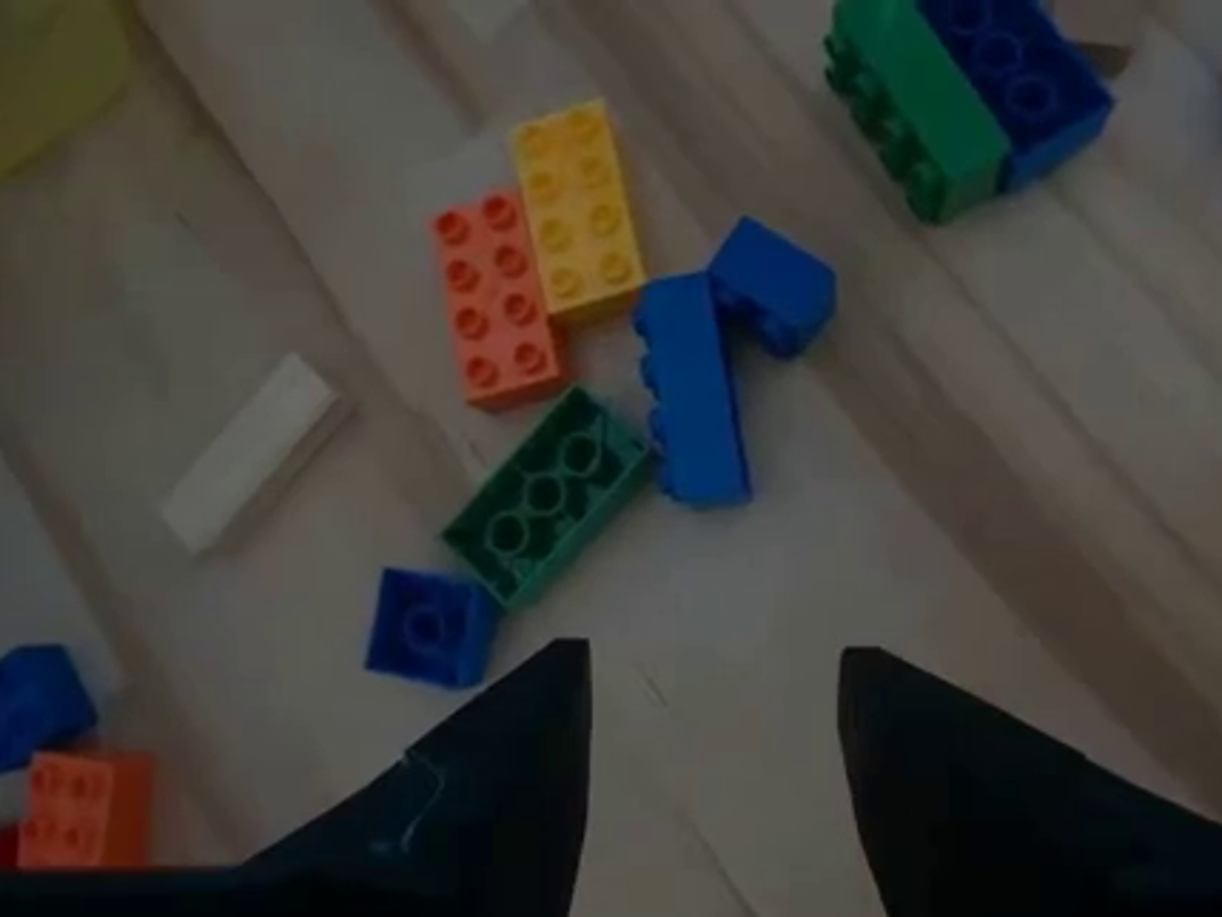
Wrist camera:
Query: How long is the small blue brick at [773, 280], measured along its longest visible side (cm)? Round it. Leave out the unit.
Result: 4
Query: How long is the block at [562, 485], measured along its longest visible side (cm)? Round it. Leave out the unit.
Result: 6
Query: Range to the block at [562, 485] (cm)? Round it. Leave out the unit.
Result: 27
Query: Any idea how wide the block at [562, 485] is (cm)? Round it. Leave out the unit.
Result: 4
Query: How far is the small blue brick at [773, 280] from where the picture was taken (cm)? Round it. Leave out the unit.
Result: 26
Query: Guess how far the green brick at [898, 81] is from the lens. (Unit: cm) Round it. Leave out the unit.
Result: 26
